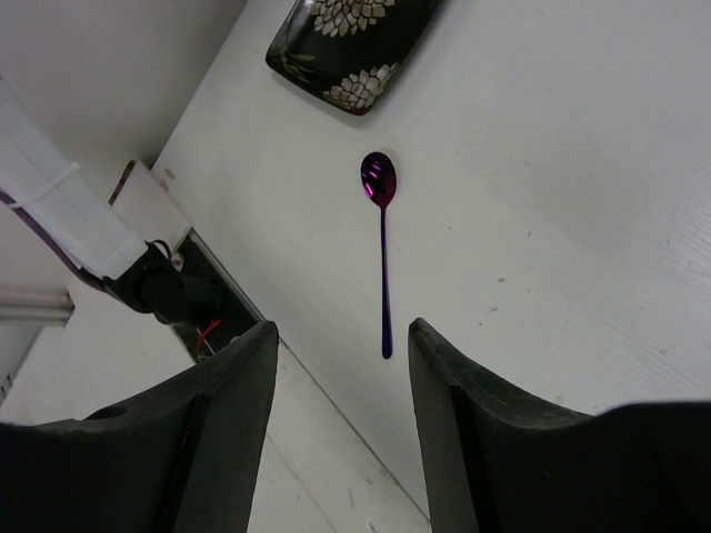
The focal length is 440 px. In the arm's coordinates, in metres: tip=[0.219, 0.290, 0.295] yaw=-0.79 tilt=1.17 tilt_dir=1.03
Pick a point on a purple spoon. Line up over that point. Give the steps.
Purple spoon: pixel (383, 245)
Going straight down, the gripper lands at: (515, 351)
Offset right in the picture ~ -0.119 m
Offset up in the picture ~ 0.111 m
Picture right, in the arm's axes = (cos(yaw), sin(yaw)) = (cos(-0.79), sin(-0.79)) = (0.704, -0.710)
Picture up, in the arm's axes = (-sin(yaw), cos(yaw)) = (0.710, 0.704)
Move = offset right * picture right + offset up * picture up = -0.119 * (0.704, -0.710) + 0.111 * (0.710, 0.704) = (-0.005, 0.163) m
New position = tip + move = (0.219, 0.290) + (-0.005, 0.163) = (0.214, 0.453) m
Length of the move = sqrt((-0.005)**2 + 0.163**2) = 0.163 m
Lined up already (within 0.02 m)? 0.163 >= 0.02, so no
